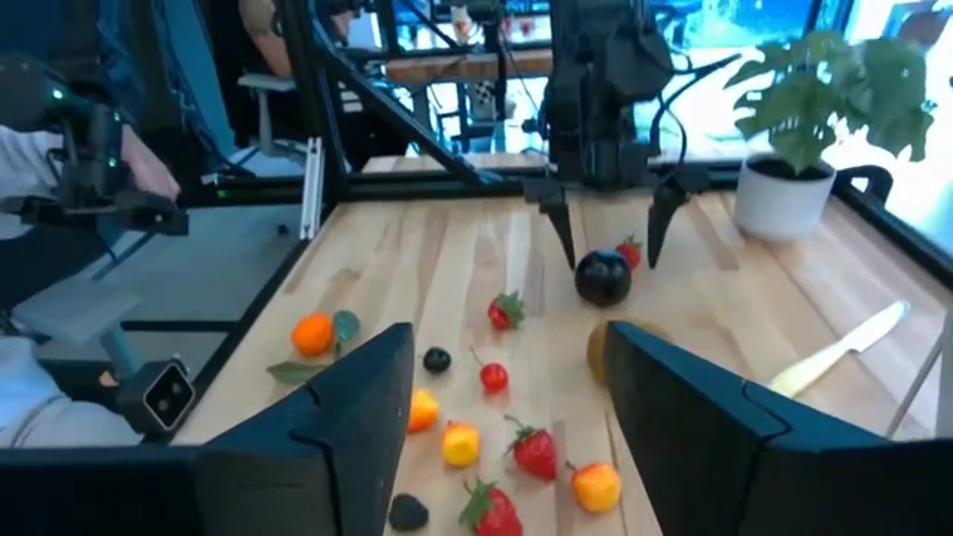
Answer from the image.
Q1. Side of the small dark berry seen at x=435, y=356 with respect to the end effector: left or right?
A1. Hmm, left.

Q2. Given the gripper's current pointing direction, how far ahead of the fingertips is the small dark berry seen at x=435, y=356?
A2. About 28.6 centimeters.

